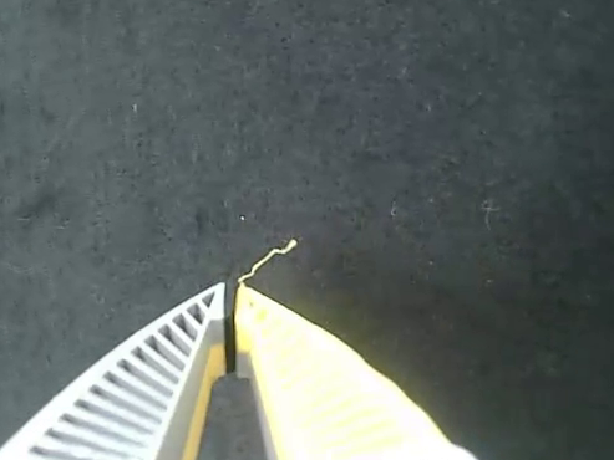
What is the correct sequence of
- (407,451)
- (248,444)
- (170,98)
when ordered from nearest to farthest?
(407,451) < (248,444) < (170,98)

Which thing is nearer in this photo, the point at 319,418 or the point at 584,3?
the point at 319,418

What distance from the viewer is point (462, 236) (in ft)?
0.521

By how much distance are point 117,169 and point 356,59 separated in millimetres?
83

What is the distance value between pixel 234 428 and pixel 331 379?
6.8cm

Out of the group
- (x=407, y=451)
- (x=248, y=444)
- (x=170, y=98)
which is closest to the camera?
(x=407, y=451)

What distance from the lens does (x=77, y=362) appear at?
167mm

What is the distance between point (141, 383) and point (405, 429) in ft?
0.143

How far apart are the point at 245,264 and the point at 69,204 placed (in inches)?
2.46

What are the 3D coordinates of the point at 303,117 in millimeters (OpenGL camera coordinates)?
(-1, 34, -171)

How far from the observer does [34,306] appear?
6.77 inches

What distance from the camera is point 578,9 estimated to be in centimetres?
16.6

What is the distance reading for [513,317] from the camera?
15.3 cm

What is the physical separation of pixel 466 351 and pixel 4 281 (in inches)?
5.51

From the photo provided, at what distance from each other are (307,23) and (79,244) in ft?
0.329

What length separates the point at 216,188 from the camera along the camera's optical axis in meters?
0.171

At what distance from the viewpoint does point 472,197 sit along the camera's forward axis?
0.160 metres

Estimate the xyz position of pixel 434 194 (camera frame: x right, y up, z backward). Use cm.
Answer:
(3.5, 1.0, -16.2)

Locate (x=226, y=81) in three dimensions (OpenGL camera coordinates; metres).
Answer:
(-0.026, 0.047, -0.177)

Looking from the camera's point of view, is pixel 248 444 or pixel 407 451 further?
pixel 248 444

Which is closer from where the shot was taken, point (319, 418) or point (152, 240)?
point (319, 418)

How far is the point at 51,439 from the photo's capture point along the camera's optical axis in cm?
8.2

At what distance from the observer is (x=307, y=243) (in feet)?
0.538
